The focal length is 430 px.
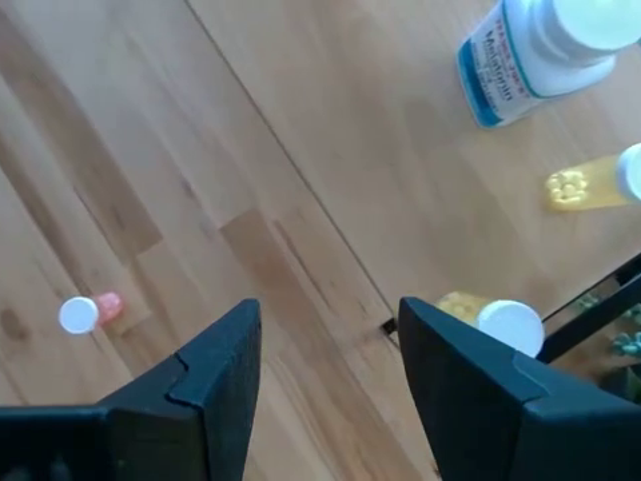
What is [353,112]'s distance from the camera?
23.4 centimetres

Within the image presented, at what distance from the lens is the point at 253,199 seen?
373 millimetres

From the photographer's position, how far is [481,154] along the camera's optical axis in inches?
9.47

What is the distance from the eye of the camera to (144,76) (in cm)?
36.4

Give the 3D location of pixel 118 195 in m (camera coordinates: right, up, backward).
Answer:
(-0.174, 0.039, -0.362)

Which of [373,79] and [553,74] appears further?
[373,79]

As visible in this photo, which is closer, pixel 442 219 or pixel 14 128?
pixel 442 219

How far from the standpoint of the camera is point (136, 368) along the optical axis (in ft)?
1.19

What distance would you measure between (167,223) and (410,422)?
27.8cm

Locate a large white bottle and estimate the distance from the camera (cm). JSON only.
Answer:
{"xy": [541, 48], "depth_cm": 17.1}

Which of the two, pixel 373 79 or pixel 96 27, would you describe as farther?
pixel 96 27

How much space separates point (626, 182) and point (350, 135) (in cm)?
12.5

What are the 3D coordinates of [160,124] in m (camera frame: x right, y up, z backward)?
(-0.138, 0.100, -0.365)

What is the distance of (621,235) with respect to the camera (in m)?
0.25

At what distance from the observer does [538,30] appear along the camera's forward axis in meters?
0.17

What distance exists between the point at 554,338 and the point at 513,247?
2.13 inches

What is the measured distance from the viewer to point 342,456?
0.38 meters

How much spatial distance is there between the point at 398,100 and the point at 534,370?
0.19 m
